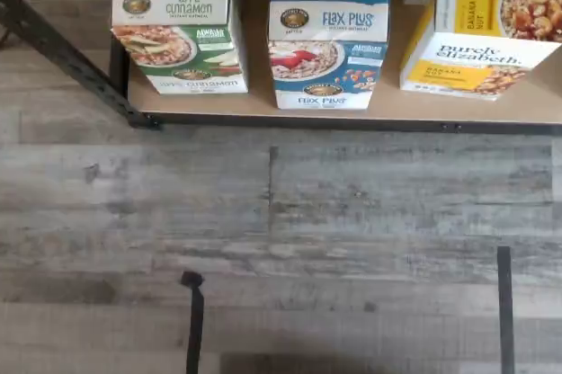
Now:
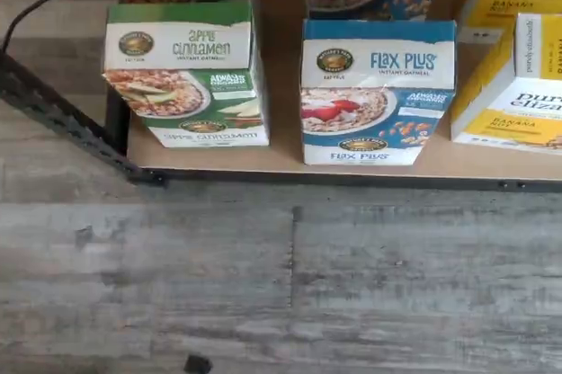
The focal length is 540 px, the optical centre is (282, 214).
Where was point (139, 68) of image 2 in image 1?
[140, 24]
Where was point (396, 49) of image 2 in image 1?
[343, 9]
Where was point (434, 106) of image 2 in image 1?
[374, 56]
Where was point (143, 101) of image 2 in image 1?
[142, 51]
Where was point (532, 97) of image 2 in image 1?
[451, 48]
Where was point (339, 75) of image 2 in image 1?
[298, 29]
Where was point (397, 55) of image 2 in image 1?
[343, 14]
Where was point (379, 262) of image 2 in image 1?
[342, 193]
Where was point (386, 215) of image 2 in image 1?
[348, 154]
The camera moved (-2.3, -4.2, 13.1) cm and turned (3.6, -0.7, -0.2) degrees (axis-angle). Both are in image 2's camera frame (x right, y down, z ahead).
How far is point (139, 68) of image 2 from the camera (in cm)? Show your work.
In image 1: (140, 24)
Lens distortion: small
With the camera's turn undone = (140, 24) rotated by (-3.6, 0.7, 0.2) degrees = (150, 61)
Shift in x = 150 − 139 = 11 px
Pixels from centre = 150 − 282 = -132 px
Depth = (focal length × move right − pixels from centre × move ahead) / shift = (540 × (-2.3) − (-132) × 13.1) / 11 = (-1242 − (-1729.2)) / 11 = 487.2 / 11 = 44.3 cm
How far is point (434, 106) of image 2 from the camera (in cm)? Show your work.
In image 1: (374, 56)
Lens distortion: small
With the camera's turn undone = (374, 56) rotated by (-3.6, 0.7, 0.2) degrees = (380, 92)
Shift in x = 380 − 434 = -54 px
Pixels from centre = 380 − 282 = 98 px
Depth = (focal length × move right − pixels from centre × move ahead) / shift = (540 × (-2.3) − 98 × 13.1) / (-54) = (-1242 − 1283.8) / (-54) = -2525.8 / (-54) = 46.8 cm
